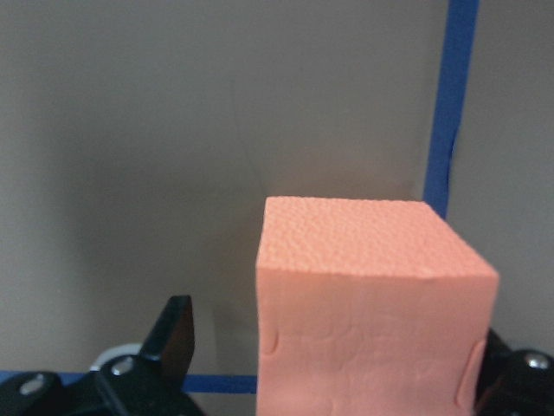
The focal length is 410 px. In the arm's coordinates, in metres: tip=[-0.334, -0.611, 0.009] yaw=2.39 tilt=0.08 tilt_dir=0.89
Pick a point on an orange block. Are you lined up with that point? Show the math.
Orange block: at (376, 299)
Going straight down, the gripper lands at: (313, 305)
Gap right in the image ~ 0.012 m
Gap up in the image ~ 0.032 m
Image right, in the arm's axes = (cos(yaw), sin(yaw)) = (cos(2.39), sin(2.39)) = (-0.731, 0.683)
Image up, in the arm's axes = (-sin(yaw), cos(yaw)) = (-0.683, -0.731)
Move = gap right * image right + gap up * image up = 0.012 * (-0.731, 0.683) + 0.032 * (-0.683, -0.731) = (-0.031, -0.015) m
Goal = tip + move = (-0.334, -0.611) + (-0.031, -0.015) = (-0.365, -0.626) m
Distance to move = sqrt((-0.031)**2 + (-0.015)**2) = 0.034 m
Lined up (within 0.02 m)? 0.034 >= 0.02, so no
